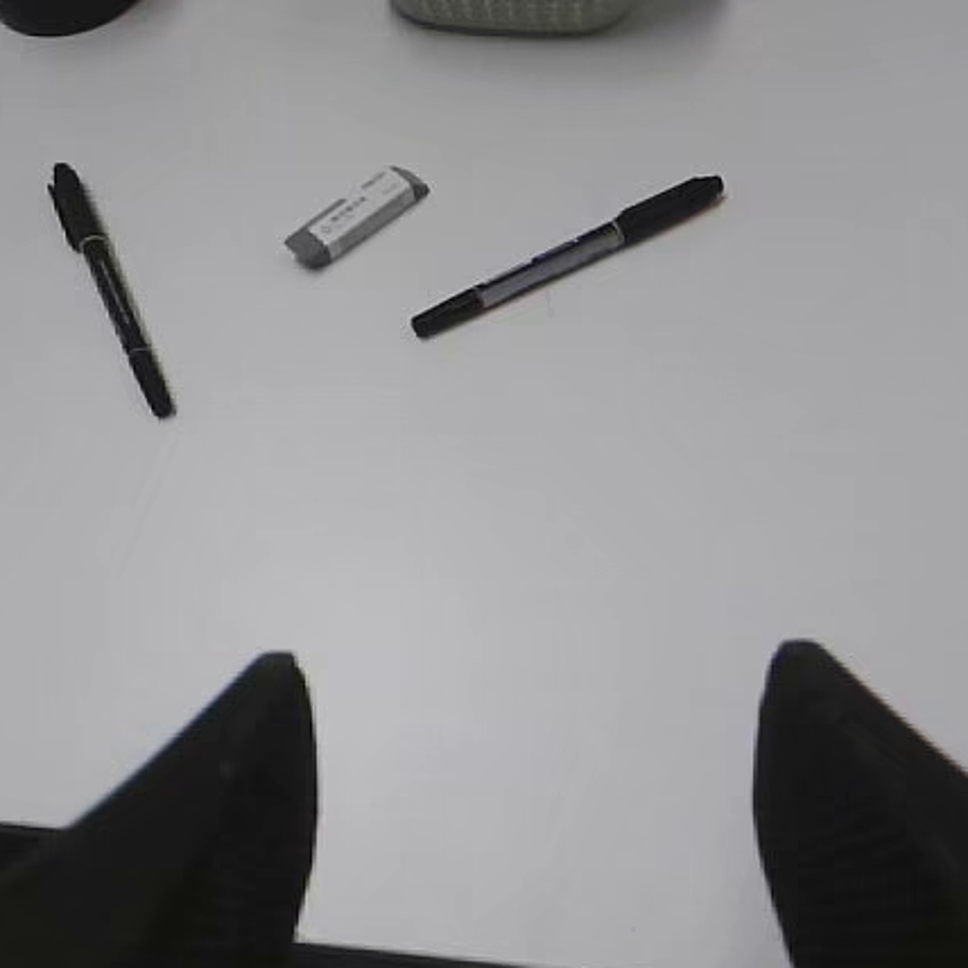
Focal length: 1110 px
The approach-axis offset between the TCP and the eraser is 35.3 centimetres.
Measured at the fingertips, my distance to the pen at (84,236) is 39.7 centimetres.
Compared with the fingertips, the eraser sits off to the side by 6.6 centimetres left.
